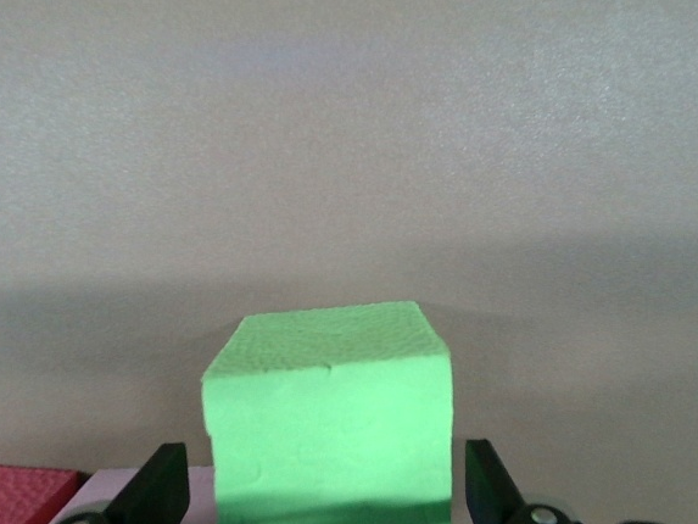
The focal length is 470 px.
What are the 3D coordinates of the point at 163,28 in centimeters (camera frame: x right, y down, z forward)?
(-6.1, -7.6, 15.7)

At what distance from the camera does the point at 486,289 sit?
166 millimetres

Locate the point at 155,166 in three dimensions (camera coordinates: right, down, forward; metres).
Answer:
(-0.066, -0.032, 0.162)

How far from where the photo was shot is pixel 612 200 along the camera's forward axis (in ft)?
0.535

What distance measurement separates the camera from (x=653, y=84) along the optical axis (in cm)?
15.9

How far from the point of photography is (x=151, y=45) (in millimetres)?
157

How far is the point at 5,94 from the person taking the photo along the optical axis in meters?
0.160

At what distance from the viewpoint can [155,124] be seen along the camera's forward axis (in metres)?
0.160

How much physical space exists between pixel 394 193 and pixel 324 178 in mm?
24

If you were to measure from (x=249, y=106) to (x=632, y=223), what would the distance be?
0.139m

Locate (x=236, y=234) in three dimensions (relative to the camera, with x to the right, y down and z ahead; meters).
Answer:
(-0.039, -0.009, 0.165)

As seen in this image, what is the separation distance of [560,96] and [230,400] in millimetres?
142

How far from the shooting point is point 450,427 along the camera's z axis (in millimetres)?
108

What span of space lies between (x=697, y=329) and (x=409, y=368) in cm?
13.0

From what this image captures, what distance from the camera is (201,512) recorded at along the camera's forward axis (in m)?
0.153

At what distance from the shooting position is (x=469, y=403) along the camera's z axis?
17.1cm

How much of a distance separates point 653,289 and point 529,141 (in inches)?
2.79

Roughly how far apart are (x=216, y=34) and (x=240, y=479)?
0.136 metres
